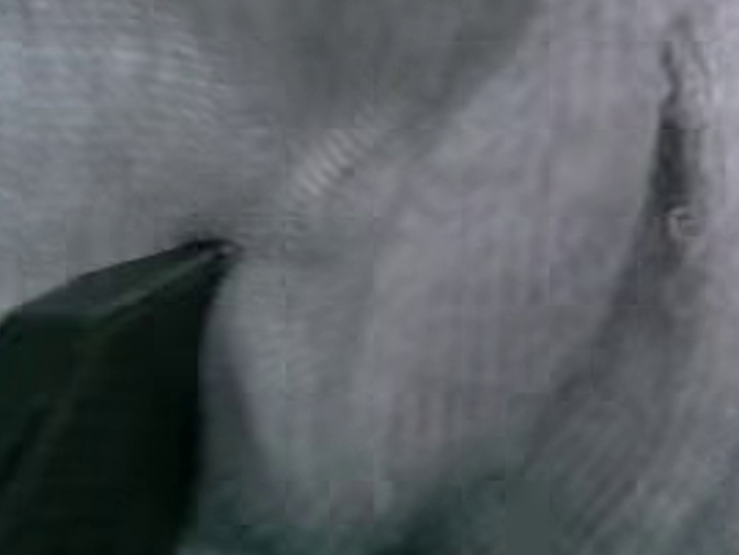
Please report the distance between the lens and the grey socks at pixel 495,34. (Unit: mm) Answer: Around 65 mm.
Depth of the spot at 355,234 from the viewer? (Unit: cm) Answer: Depth: 7.6 cm.
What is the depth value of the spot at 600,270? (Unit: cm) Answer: I'd say 6.5 cm.
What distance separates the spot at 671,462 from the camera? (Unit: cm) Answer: 6.8 cm, roughly.
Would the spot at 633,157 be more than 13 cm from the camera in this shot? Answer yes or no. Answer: no
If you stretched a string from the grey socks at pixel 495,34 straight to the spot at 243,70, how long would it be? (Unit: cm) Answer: Looks like 2.6 cm.
